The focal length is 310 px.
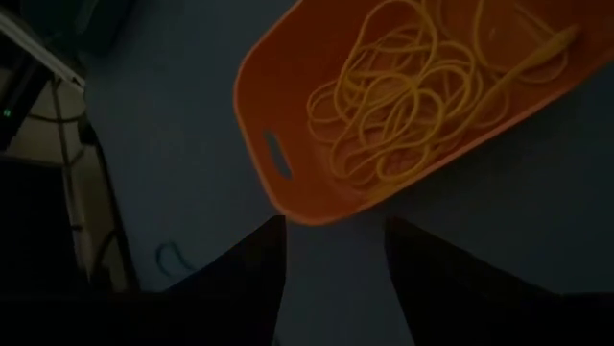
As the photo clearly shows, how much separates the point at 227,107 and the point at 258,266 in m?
0.217

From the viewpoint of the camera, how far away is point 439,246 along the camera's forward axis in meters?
0.079

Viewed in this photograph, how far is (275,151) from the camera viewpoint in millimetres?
172

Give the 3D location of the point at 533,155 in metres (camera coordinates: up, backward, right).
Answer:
(0.010, -0.147, 0.107)

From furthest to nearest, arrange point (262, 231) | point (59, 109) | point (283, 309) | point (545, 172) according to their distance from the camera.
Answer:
point (59, 109)
point (283, 309)
point (545, 172)
point (262, 231)

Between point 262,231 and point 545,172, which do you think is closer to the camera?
point 262,231

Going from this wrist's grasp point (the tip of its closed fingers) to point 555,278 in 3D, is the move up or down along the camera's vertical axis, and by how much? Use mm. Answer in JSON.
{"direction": "down", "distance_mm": 27}

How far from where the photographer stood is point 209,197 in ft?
0.849

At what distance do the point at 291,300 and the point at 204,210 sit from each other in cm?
10.7

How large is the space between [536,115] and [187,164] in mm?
257

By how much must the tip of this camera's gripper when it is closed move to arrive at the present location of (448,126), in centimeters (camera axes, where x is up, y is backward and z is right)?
(4.2, -3.9, 5.6)

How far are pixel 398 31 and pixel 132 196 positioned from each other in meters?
0.292

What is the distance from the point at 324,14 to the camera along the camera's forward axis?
0.529ft

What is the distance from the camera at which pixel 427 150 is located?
14.7 cm

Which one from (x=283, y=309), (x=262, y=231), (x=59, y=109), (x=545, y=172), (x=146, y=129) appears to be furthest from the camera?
(x=59, y=109)

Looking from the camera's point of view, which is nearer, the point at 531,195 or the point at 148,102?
the point at 531,195

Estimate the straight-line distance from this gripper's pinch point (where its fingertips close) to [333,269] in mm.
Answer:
93

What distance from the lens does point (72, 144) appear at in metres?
2.321

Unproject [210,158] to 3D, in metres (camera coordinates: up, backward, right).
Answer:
(0.015, -0.265, -0.085)

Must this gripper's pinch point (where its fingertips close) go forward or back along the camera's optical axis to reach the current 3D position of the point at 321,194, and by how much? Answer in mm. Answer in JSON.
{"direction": "forward", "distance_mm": 65}

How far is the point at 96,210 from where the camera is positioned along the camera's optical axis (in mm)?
1992

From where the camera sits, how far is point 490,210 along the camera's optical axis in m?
0.154

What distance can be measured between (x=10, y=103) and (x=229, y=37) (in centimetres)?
48.0

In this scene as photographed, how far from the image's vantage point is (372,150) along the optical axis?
17.3 centimetres

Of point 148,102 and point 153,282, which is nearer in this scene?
point 153,282

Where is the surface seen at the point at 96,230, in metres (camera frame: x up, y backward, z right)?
(-0.350, -1.957, -1.363)

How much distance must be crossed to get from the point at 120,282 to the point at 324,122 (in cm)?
25.7
